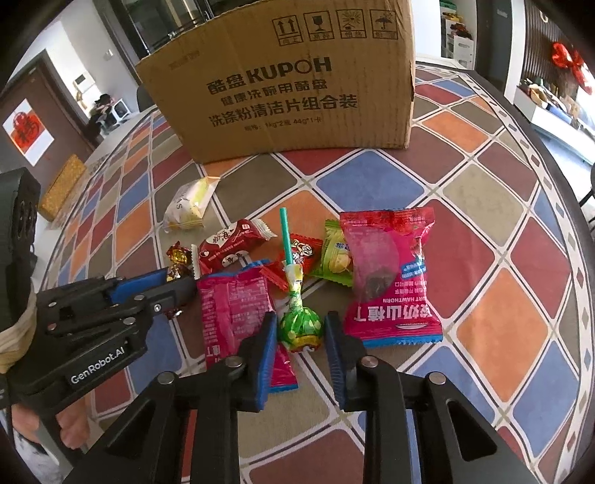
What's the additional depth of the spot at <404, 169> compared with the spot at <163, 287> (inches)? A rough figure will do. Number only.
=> 2
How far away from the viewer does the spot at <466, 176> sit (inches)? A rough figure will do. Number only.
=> 6
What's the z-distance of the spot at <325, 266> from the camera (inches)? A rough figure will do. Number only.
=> 5
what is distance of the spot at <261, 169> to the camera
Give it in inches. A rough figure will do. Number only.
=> 8
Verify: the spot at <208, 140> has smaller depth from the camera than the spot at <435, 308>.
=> No
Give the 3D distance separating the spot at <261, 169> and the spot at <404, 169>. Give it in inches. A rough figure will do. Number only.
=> 5
